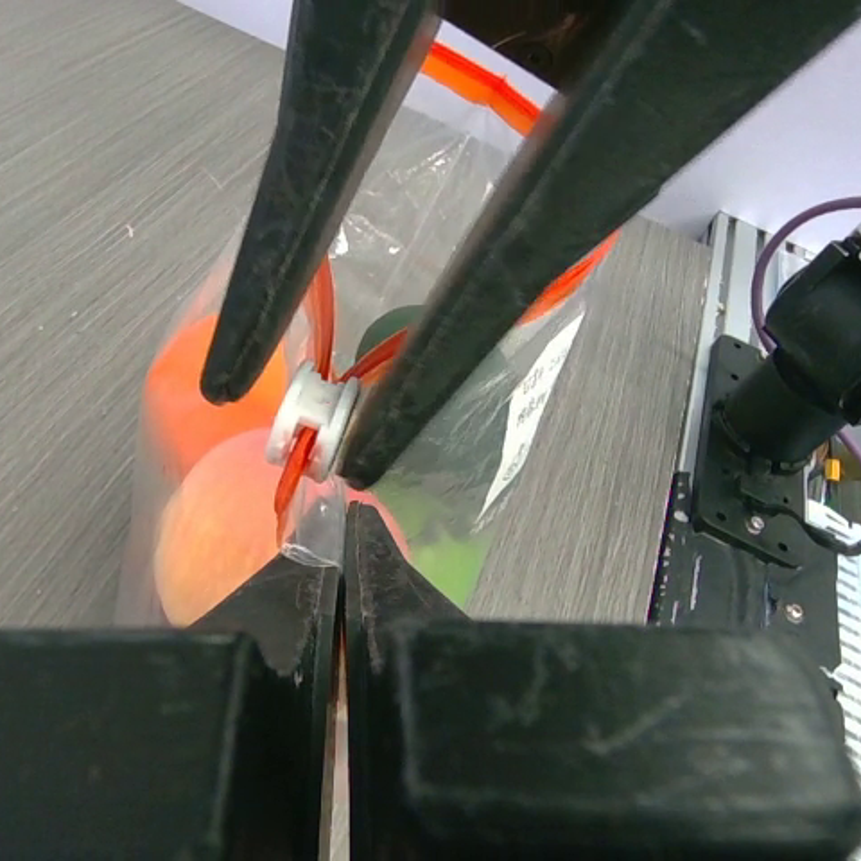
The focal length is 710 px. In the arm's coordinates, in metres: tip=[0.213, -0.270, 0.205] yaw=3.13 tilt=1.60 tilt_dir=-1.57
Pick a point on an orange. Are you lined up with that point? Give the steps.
Orange: pixel (203, 429)
Where the gripper would land if it went straight down: (252, 767)
Gap right in the picture: about -0.035 m
Gap up in the picture: about 0.070 m
Picture right, in the arm's axes = (cos(yaw), sin(yaw)) = (cos(3.13), sin(3.13)) = (-1.000, 0.012)
Picture up, in the arm's axes = (-sin(yaw), cos(yaw)) = (-0.012, -1.000)
Move = gap right * picture right + gap up * picture up = -0.035 * (-1.000, 0.012) + 0.070 * (-0.012, -1.000) = (0.034, -0.070) m
New position = tip + move = (0.213, -0.270) + (0.034, -0.070) = (0.247, -0.340) m
Length of the move = sqrt(0.034^2 + (-0.070)^2) = 0.078 m
Lined up (within 0.02 m)? 0.078 >= 0.02, so no
